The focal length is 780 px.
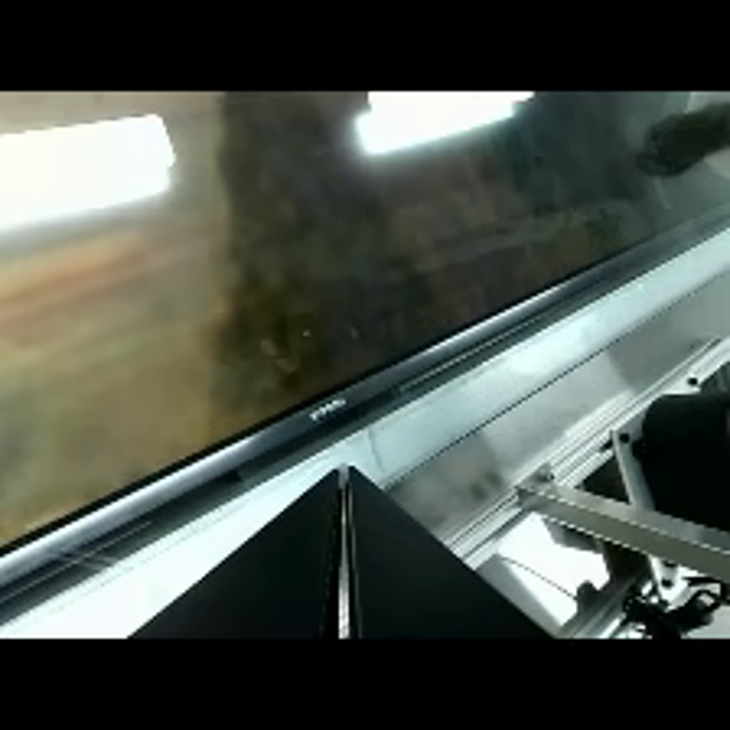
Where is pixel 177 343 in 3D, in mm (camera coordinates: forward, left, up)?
(413, 86, 18)

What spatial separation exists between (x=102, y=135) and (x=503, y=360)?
319mm

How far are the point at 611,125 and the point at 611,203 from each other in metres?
0.072

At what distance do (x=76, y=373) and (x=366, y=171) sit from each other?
0.236 meters

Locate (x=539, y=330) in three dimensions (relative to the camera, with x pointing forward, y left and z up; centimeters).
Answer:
(60.7, -15.4, 3.6)

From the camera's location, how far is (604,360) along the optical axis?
2.174 feet

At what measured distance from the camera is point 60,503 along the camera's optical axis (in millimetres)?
370

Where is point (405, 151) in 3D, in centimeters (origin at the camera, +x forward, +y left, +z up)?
(53.4, -4.5, 15.4)

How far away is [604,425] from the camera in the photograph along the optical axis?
62.7 cm

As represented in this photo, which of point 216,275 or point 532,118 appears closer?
point 216,275

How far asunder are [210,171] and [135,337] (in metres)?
0.105

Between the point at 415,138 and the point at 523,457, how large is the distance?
0.245m

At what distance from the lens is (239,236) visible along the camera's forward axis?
444 mm

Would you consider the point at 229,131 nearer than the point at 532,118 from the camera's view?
Yes

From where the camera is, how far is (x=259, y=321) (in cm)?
44.9

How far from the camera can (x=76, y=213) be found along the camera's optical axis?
38.3 cm

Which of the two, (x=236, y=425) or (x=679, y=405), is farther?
(x=679, y=405)

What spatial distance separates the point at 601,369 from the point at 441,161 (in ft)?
0.765

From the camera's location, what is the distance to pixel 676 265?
0.747 meters

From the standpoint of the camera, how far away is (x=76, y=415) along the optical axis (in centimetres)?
37.7

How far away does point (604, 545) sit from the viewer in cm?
61.8
